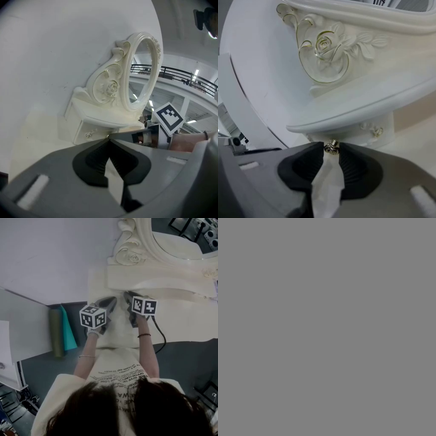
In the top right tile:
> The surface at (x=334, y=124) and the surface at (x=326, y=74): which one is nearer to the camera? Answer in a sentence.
Depth-wise, of the surface at (x=334, y=124) and the surface at (x=326, y=74), the nearer is the surface at (x=334, y=124).
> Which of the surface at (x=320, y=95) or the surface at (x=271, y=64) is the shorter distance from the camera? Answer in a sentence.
In this photo, of the surface at (x=320, y=95) and the surface at (x=271, y=64), the one closer to the camera is the surface at (x=320, y=95).
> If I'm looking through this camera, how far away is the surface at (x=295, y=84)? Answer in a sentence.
The surface at (x=295, y=84) sits 27.9 cm from the camera.
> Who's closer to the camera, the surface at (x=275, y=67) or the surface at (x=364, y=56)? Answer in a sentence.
Of the surface at (x=275, y=67) and the surface at (x=364, y=56), the one in front from the camera's view is the surface at (x=364, y=56).
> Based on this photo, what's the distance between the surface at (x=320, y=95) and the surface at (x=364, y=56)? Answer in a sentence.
A straight line from the surface at (x=320, y=95) to the surface at (x=364, y=56) would be 15.4 cm long.
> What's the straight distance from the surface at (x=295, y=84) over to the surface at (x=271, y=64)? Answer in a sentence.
A straight line from the surface at (x=295, y=84) to the surface at (x=271, y=64) would be 16.6 cm long.
